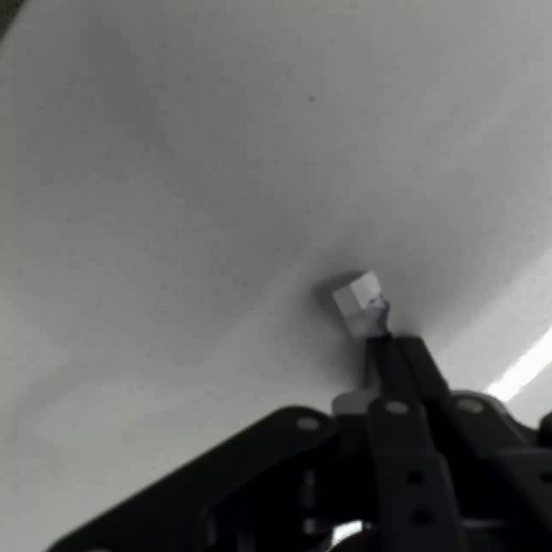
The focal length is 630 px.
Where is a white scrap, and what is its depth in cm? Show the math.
Pixel: (359, 302)
Edge pixels: (350, 278), (374, 336)
Size in the image = √((374 − 350)² + (336 − 278)²) = 63 px
Actual size ≈ 1.7 cm
Depth = focal length × actual size ÷ size in the image = 630 × 1.7 ÷ 63 = 17.0 cm
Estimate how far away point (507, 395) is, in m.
0.173
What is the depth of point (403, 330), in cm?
16.7
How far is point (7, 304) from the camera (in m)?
0.167
